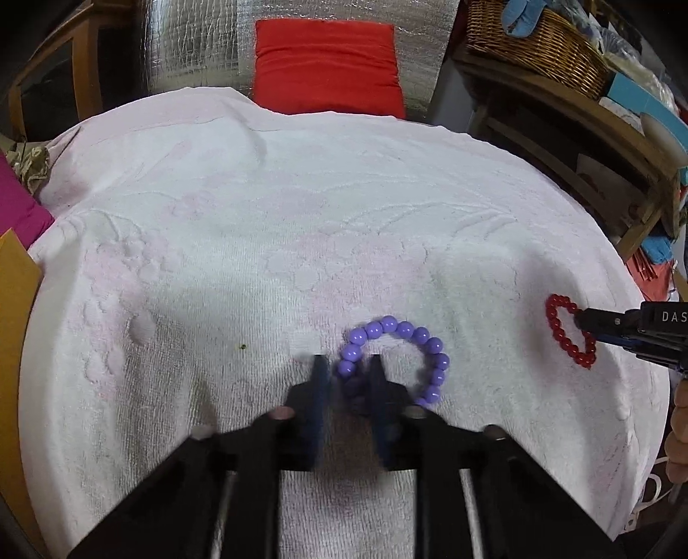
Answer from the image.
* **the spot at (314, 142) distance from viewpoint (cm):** 29.4
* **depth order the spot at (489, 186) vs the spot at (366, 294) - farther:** spot at (489, 186)
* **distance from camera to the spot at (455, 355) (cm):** 13.4
